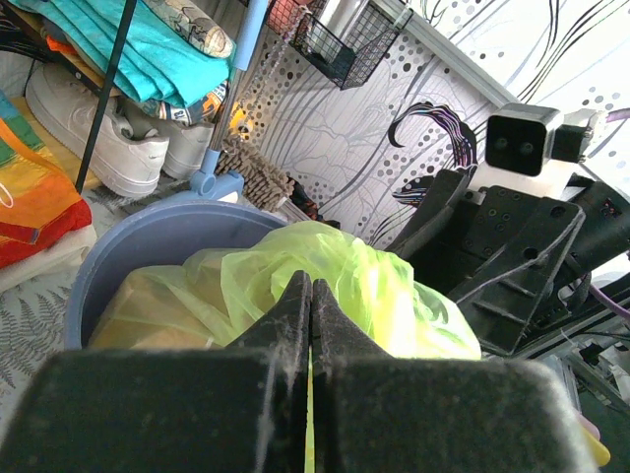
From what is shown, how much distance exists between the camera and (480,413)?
32 millimetres

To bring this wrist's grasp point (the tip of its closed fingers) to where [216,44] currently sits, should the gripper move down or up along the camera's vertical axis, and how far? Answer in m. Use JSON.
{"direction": "up", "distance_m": 0.293}

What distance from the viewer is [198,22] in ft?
1.73

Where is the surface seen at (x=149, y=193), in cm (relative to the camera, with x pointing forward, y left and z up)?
(62.3, 27.1, 8.0)

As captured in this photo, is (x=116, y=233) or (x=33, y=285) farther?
(x=33, y=285)

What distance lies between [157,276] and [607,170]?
77.0 cm

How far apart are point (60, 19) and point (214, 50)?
0.595ft

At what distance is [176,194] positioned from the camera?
63.7 cm

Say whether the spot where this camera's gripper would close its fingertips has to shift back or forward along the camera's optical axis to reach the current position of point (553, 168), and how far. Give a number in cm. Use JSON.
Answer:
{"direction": "forward", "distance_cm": 9.8}

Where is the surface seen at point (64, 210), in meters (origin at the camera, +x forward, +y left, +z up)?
(0.496, 0.329, 0.042)

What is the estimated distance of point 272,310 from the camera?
0.342ft

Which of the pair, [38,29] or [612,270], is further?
[612,270]

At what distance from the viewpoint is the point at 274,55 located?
867mm

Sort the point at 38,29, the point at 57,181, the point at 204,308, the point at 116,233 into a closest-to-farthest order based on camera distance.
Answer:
the point at 204,308 < the point at 116,233 < the point at 38,29 < the point at 57,181

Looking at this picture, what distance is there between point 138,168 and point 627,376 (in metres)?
1.52

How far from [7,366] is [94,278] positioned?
275 millimetres

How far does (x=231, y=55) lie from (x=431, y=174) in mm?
468

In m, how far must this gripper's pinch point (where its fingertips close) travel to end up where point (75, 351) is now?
0.12

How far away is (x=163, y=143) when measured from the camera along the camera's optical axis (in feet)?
1.87

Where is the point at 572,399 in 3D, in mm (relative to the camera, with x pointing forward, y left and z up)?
(1045, -713, -434)

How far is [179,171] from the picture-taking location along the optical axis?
2.205 feet

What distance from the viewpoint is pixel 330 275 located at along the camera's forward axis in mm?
148

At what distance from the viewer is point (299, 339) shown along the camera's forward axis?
0.09 meters

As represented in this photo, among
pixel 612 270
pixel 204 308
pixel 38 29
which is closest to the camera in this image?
pixel 204 308

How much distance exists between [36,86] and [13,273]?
334 mm

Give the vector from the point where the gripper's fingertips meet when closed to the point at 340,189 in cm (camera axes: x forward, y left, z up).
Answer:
(77.7, -6.2, 14.3)

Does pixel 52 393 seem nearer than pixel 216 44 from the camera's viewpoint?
Yes
